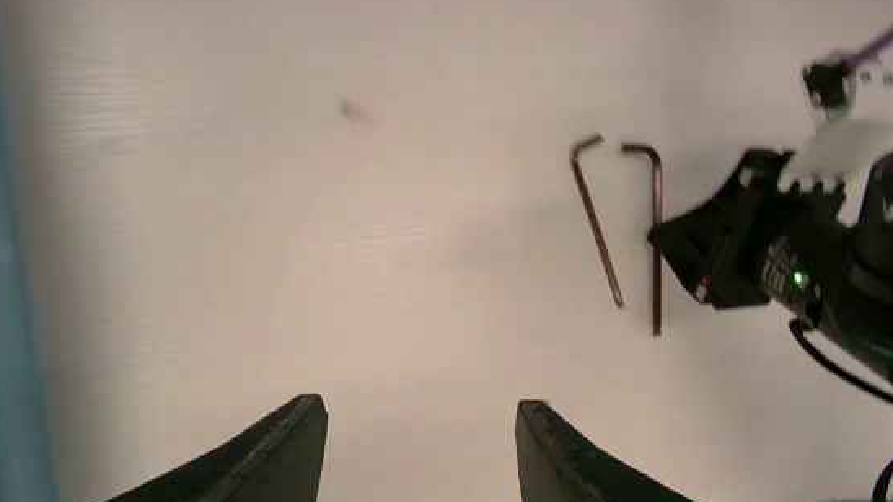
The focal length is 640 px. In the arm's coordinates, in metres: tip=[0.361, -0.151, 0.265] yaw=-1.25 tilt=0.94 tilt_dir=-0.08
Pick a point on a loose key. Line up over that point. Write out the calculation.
Loose key: pixel (597, 230)
Going straight down, the gripper lands at: (235, 348)
Offset right in the image: about 0.253 m
Offset up in the image: about 0.080 m
Image right, in the arm's axes = (cos(yaw), sin(yaw)) = (cos(-1.25), sin(-1.25)) = (0.315, -0.949)
Image up, in the arm's axes = (-sin(yaw), cos(yaw)) = (0.949, 0.315)
Move = offset right * image right + offset up * image up = 0.253 * (0.315, -0.949) + 0.080 * (0.949, 0.315) = (0.156, -0.215) m
New position = tip + move = (0.361, -0.151) + (0.156, -0.215) = (0.517, -0.366) m
Length of the move = sqrt(0.156^2 + (-0.215)^2) = 0.266 m
Lined up to begin with (within 0.02 m)? 0.266 >= 0.02, so no
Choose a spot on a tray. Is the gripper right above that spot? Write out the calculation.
Tray: pixel (4, 263)
Going straight down, the gripper lands at: (235, 348)
Offset right in the image: about -0.100 m
Offset up in the image: about 0.039 m
Image right, in the arm's axes = (cos(yaw), sin(yaw)) = (cos(-1.25), sin(-1.25)) = (0.315, -0.949)
Image up, in the arm's axes = (-sin(yaw), cos(yaw)) = (0.949, 0.315)
Move = offset right * image right + offset up * image up = -0.100 * (0.315, -0.949) + 0.039 * (0.949, 0.315) = (0.006, 0.107) m
New position = tip + move = (0.361, -0.151) + (0.006, 0.107) = (0.367, -0.044) m
Length of the move = sqrt(0.006^2 + 0.107^2) = 0.107 m
Lined up (within 0.02 m)? 0.107 >= 0.02, so no
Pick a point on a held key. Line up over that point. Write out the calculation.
Held key: pixel (657, 287)
Going straight down, the gripper lands at: (235, 348)
Offset right in the image: about 0.314 m
Offset up in the image: about 0.040 m
Image right, in the arm's axes = (cos(yaw), sin(yaw)) = (cos(-1.25), sin(-1.25)) = (0.315, -0.949)
Image up, in the arm's axes = (-sin(yaw), cos(yaw)) = (0.949, 0.315)
Move = offset right * image right + offset up * image up = 0.314 * (0.315, -0.949) + 0.040 * (0.949, 0.315) = (0.137, -0.285) m
New position = tip + move = (0.361, -0.151) + (0.137, -0.285) = (0.498, -0.436) m
Length of the move = sqrt(0.137^2 + (-0.285)^2) = 0.316 m
Lined up to begin with (within 0.02 m)? 0.316 >= 0.02, so no
